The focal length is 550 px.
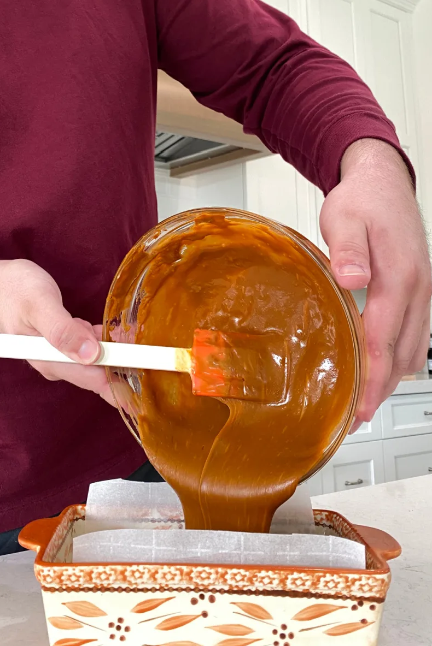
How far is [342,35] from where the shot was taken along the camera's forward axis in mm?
2457

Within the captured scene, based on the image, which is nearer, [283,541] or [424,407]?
[283,541]

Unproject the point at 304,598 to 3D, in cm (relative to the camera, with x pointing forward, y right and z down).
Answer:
(28, 5, 14)

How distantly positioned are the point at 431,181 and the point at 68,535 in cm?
289

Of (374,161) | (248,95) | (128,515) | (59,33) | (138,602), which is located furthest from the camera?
(248,95)

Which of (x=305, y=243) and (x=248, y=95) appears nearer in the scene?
(x=305, y=243)

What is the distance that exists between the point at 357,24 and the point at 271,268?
2.53 m

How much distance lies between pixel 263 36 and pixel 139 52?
0.16 meters

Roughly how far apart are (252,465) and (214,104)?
579 mm

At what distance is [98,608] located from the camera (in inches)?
11.4

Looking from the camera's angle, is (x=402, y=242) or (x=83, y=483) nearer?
(x=402, y=242)

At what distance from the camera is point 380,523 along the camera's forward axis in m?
0.59

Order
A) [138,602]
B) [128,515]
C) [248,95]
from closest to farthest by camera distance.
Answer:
[138,602] → [128,515] → [248,95]

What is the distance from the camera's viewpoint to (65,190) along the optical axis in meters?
0.59

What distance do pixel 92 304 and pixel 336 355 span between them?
12.8 inches

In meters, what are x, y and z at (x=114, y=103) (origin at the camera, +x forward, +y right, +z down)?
(0.63, -0.12, -0.25)

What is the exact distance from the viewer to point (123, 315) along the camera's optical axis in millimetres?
437

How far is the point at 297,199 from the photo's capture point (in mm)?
2258

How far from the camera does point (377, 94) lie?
2604 mm

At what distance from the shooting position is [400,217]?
43 cm

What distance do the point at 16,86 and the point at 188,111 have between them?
55 centimetres

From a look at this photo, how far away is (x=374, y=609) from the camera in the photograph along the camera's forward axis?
29 cm

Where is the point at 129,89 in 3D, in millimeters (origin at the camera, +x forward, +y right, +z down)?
(646, -100, -273)
